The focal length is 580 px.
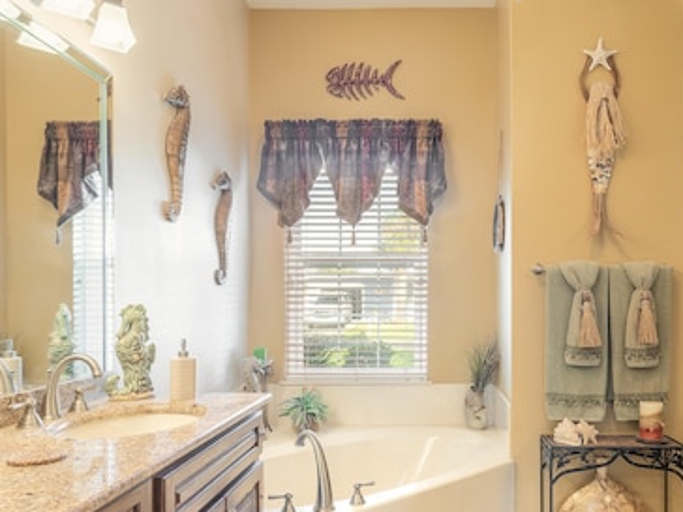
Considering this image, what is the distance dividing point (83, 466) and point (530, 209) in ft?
7.20

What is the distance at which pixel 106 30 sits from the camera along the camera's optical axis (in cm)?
217

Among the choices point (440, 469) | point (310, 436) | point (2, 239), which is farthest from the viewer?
point (440, 469)

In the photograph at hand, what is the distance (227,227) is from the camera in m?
3.41

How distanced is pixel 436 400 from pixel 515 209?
1414mm

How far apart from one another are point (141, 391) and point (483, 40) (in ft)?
9.64

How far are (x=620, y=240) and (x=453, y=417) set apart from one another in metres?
1.55

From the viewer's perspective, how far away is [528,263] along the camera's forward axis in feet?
9.13

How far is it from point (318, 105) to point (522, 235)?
1.72m

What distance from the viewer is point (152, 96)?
2.62m

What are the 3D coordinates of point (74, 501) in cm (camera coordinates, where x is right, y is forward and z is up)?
(-46, 108, -43)

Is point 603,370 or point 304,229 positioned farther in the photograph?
point 304,229

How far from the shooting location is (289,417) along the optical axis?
3611 mm

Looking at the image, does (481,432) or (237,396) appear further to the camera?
(481,432)

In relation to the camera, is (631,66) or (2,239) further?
(631,66)

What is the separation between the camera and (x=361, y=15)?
12.7 feet

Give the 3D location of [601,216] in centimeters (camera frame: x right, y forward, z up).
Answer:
(126, 268, 19)

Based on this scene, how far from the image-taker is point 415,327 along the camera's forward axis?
12.2 feet

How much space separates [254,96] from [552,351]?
8.19ft

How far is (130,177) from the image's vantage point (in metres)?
2.42

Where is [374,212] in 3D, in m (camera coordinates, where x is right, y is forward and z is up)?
(0.23, 3.80, 0.27)

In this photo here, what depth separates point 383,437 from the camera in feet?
11.1

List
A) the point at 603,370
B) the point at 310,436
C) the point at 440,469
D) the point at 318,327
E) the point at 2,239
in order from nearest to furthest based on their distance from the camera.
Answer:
the point at 2,239
the point at 310,436
the point at 603,370
the point at 440,469
the point at 318,327
